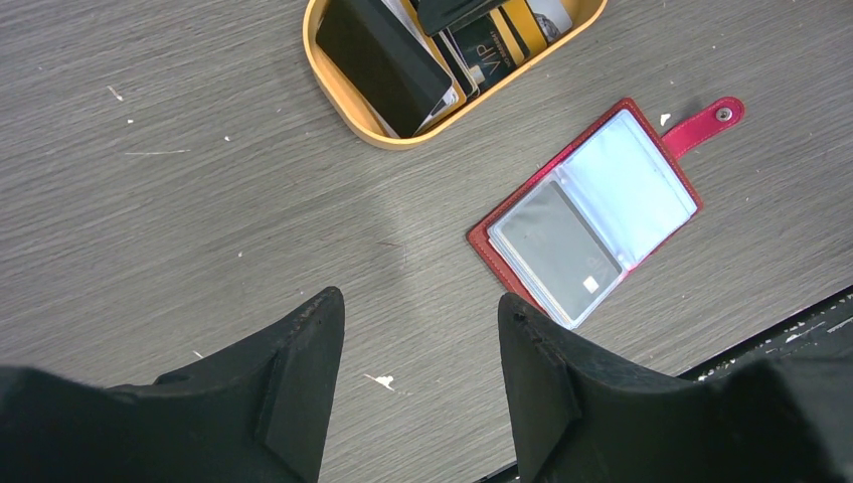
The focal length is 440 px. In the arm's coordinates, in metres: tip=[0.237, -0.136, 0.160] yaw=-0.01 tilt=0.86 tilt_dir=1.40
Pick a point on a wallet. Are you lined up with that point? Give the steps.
Wallet: at (569, 233)
Where the gripper would land if lowered straight down: (383, 265)
Gap right in the picture ≈ 0.129 m
Gap up in the picture ≈ 0.021 m
Picture right, in the arm's axes = (cos(yaw), sin(yaw)) = (cos(-0.01), sin(-0.01)) = (1.000, -0.010)
Picture up, in the arm's axes = (-sin(yaw), cos(yaw)) = (0.010, 1.000)
Move = gap right × picture right + gap up × picture up = 0.129 × (1.000, -0.010) + 0.021 × (0.010, 1.000) = (0.129, 0.020) m
Goal = tip + move = (0.237, -0.136) + (0.129, 0.020) = (0.366, -0.116) m
Distance to move = √(0.129² + 0.020²) = 0.131 m
Lined up (within 0.02 m)? 0.131 ≥ 0.02, so no
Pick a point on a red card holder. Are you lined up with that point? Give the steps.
Red card holder: at (720, 115)
Where the gripper would land if lowered straight down: (383, 265)
Gap right in the picture ≈ 0.235 m
Gap up in the picture ≈ 0.104 m
Picture right, in the arm's axes = (cos(yaw), sin(yaw)) = (cos(-0.01), sin(-0.01)) = (1.000, -0.010)
Picture up, in the arm's axes = (-sin(yaw), cos(yaw)) = (0.010, 1.000)
Move = gap right × picture right + gap up × picture up = 0.235 × (1.000, -0.010) + 0.104 × (0.010, 1.000) = (0.236, 0.102) m
Goal = tip + move = (0.237, -0.136) + (0.236, 0.102) = (0.473, -0.034) m
Distance to move = √(0.236² + 0.102²) = 0.257 m
Lined up (within 0.02 m)? 0.257 ≥ 0.02, so no
